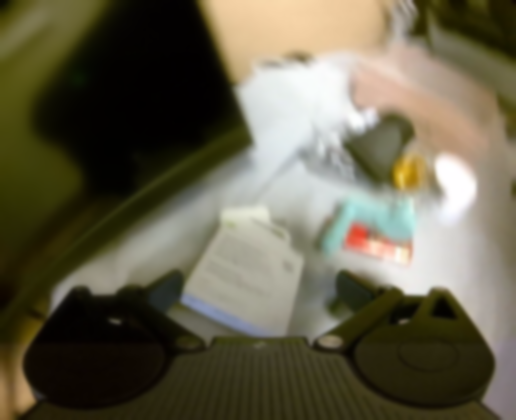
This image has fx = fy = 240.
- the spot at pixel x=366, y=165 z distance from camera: 7.3 inches
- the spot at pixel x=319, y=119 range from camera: 9.5 inches
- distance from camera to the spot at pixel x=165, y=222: 7.3 inches
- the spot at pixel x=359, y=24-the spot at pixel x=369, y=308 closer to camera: the spot at pixel x=369, y=308
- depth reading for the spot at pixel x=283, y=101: 8.7 inches
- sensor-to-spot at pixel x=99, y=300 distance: 3.0 inches
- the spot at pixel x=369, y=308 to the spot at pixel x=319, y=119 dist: 8.5 inches
